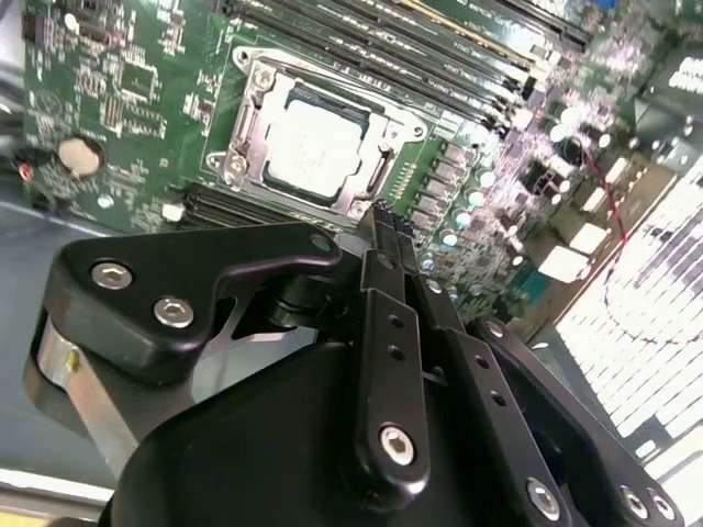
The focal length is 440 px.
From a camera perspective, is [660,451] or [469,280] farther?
[469,280]

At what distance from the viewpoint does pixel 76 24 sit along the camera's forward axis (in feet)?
0.615

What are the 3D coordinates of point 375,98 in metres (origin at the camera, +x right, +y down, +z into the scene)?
(0.013, -0.081, 0.216)

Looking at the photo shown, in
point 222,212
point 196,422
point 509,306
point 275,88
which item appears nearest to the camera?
point 196,422

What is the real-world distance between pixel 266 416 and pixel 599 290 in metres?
0.220

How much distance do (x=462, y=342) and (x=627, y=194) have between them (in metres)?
0.187

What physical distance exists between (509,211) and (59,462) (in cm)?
23.7

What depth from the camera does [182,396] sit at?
7.1cm

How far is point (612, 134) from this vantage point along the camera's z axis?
0.748 ft

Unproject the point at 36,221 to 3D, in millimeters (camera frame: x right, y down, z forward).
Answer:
(-172, -22, 238)

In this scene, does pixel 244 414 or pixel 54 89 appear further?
pixel 54 89

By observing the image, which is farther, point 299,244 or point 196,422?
point 299,244

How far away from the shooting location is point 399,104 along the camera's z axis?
0.219m

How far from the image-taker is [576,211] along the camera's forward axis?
238 mm

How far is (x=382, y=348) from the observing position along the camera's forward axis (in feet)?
0.265

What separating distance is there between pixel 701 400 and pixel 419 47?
188 millimetres

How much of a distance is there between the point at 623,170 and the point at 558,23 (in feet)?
0.271

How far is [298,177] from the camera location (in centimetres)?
23.1

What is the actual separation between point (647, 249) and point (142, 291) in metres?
0.323

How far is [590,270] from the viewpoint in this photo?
0.780 feet

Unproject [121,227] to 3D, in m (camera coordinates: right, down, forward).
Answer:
(-0.134, -0.020, 0.255)

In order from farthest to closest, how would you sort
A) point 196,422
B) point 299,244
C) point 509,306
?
point 509,306 > point 299,244 > point 196,422

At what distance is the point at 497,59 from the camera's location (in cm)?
20.6
